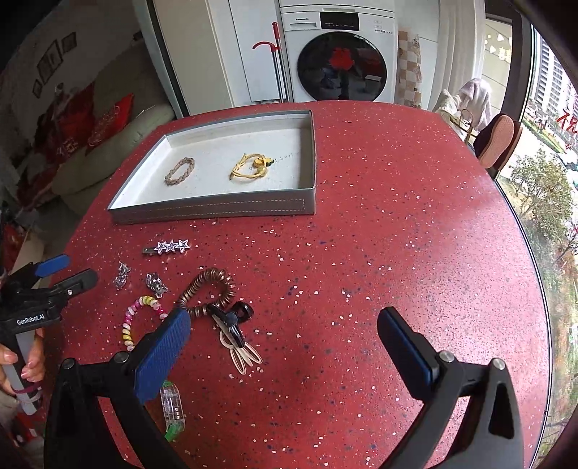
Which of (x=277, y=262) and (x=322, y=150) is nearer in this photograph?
(x=277, y=262)

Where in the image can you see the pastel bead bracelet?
(139, 314)

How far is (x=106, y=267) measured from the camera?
0.235m

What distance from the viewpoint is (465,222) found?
0.652 ft

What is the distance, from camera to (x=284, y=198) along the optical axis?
0.214 meters

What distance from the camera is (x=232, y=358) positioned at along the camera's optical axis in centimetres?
15.9

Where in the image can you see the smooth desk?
(397, 235)

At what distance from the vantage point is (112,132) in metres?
0.926

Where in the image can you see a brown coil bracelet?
(210,289)

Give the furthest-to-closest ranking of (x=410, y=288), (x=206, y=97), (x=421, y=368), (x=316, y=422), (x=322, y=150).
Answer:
(x=206, y=97) → (x=322, y=150) → (x=410, y=288) → (x=316, y=422) → (x=421, y=368)

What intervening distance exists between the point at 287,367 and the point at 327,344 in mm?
35

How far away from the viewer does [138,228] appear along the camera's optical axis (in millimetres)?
264

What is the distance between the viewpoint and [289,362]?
15.4 centimetres

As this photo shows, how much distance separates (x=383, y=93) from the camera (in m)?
0.958

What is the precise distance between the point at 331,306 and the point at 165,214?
0.716 feet

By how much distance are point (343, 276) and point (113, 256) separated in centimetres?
29.4

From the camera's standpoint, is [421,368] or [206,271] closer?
[421,368]

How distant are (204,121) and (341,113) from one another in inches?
12.41

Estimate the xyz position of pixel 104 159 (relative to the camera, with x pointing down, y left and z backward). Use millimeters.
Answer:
(-452, 927, -806)

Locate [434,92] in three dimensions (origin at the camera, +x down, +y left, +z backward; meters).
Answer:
(-0.833, -0.817, -0.769)
